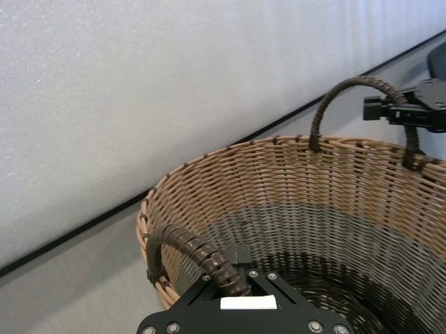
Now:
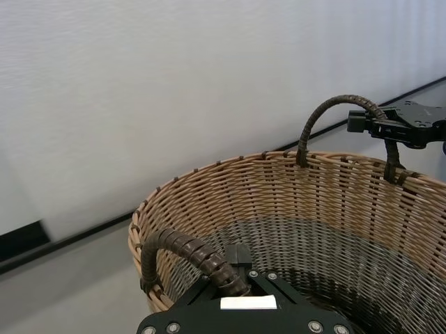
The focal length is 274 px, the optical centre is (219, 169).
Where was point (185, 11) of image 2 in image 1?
out of view
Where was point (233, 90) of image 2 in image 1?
[244, 55]
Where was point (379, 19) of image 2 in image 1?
out of view
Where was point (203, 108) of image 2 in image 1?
[212, 75]
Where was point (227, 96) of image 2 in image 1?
[238, 61]
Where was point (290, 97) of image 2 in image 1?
[306, 63]
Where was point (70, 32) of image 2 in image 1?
out of view
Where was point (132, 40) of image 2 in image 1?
out of view
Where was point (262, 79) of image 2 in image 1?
[275, 43]
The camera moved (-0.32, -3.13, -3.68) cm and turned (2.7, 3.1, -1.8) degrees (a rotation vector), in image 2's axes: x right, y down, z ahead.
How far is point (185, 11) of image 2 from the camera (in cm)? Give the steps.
In image 1: out of view, so can't triangulate
Estimated depth ≈ 49.8 cm
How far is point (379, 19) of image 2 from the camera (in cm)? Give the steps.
In image 1: out of view, so can't triangulate
Estimated depth ≈ 85.2 cm
